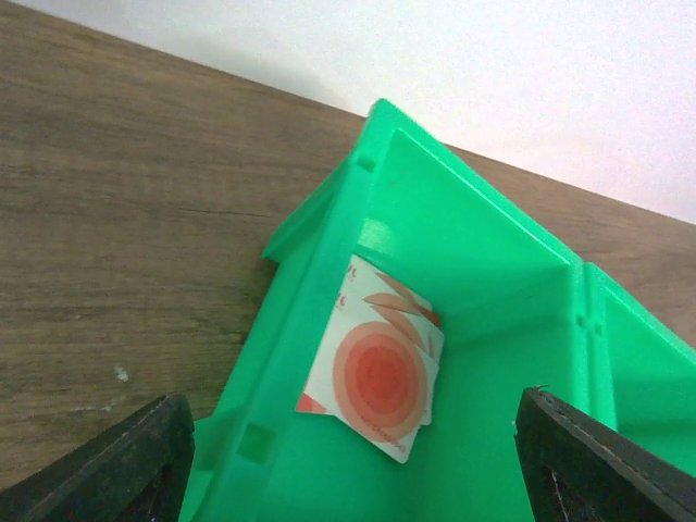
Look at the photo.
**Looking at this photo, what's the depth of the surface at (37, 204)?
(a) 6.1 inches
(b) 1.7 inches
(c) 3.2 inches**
(a)

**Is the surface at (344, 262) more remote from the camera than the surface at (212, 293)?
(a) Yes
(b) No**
(b)

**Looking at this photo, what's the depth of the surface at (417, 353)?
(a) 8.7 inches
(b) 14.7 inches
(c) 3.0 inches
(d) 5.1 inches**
(a)

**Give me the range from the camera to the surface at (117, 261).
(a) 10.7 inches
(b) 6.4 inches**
(b)

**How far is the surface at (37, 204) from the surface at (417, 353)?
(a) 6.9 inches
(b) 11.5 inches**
(a)

